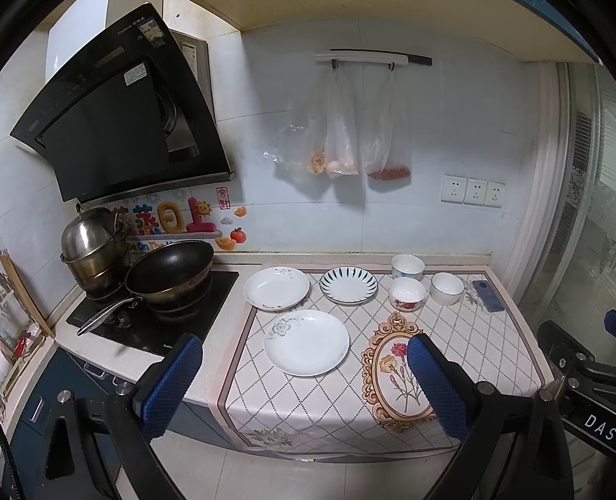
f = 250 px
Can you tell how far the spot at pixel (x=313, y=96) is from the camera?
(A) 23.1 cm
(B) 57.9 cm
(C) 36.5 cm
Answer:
(B)
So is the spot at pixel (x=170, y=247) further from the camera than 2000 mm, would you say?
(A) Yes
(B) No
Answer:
(B)
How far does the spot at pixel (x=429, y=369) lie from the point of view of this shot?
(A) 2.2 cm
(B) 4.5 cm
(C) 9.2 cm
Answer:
(C)
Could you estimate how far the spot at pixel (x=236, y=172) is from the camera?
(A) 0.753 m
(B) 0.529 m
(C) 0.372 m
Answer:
(A)
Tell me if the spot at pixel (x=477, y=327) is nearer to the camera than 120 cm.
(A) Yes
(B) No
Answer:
(A)
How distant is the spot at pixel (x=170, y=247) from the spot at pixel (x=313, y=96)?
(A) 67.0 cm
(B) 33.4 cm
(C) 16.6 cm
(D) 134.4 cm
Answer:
(A)
